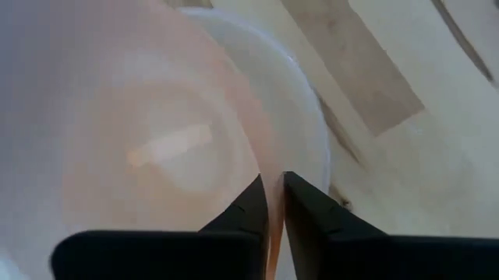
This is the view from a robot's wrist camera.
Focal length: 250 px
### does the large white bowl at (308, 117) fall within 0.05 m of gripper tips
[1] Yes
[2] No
2

